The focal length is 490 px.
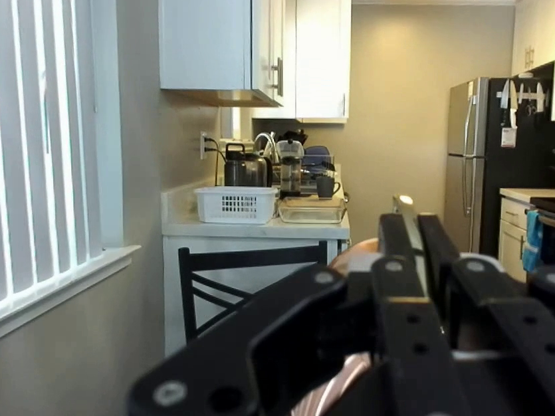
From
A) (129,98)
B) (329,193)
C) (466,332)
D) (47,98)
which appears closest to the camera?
(466,332)

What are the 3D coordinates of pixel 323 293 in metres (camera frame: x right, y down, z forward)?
(0.011, 0.020, 0.114)

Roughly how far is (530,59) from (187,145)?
9.438 ft

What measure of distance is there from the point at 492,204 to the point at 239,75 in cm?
245.9

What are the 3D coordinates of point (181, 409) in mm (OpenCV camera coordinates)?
(-16, 34, 83)

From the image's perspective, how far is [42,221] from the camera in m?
1.076

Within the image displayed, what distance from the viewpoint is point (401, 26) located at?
3.942 meters

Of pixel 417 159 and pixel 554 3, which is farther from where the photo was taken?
pixel 417 159

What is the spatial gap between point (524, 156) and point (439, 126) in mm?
889

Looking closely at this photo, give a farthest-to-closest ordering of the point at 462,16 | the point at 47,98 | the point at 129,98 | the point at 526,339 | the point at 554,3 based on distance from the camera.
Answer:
the point at 462,16 → the point at 554,3 → the point at 129,98 → the point at 47,98 → the point at 526,339

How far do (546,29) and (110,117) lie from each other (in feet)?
10.457

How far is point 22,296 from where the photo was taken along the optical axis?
1000 millimetres

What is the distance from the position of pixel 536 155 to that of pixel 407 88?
121.5cm

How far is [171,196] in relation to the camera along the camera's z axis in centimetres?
175.9

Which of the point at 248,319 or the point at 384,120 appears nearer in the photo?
the point at 248,319

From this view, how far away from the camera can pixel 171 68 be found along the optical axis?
1658mm

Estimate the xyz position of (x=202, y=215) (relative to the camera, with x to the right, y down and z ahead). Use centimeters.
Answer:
(-26.7, 2.7, 179.4)

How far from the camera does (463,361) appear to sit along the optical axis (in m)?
0.093

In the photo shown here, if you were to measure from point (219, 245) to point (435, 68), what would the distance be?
3007 millimetres

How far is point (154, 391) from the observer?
0.287ft

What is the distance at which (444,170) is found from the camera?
13.477 feet

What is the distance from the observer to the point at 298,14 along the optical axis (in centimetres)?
355.8

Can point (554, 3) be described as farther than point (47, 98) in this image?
Yes
